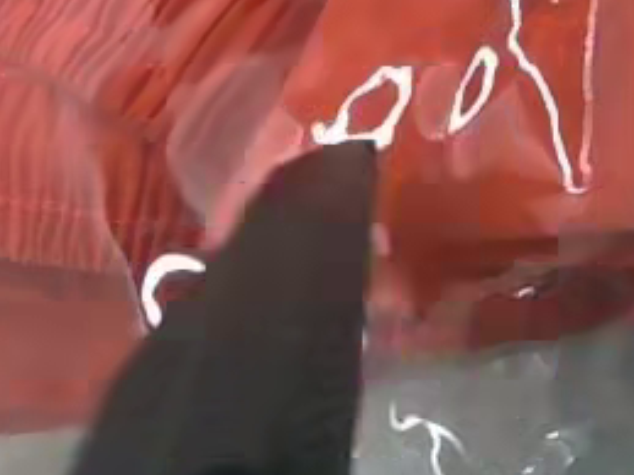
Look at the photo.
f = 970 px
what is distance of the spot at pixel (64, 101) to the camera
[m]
~0.139 metres
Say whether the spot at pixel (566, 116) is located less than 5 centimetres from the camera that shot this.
no
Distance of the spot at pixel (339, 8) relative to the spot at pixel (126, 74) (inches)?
~1.3 inches
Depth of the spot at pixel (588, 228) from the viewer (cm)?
~9.9 centimetres
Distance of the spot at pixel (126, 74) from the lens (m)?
~0.132 metres
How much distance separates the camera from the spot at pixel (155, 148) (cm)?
~13.4 centimetres
